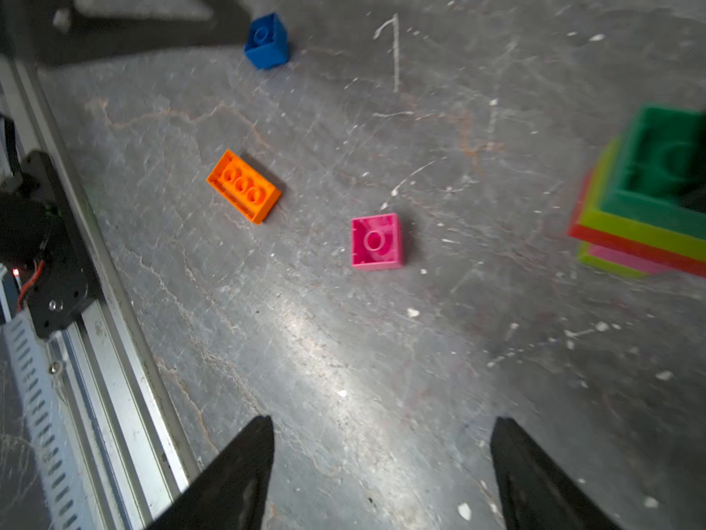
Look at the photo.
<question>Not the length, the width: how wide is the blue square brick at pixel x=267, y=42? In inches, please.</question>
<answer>1.6</answer>
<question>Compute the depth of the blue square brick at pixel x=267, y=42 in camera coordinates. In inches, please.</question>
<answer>10.6</answer>
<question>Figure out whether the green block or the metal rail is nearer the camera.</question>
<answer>green block</answer>
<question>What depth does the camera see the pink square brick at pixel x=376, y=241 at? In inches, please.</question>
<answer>8.3</answer>
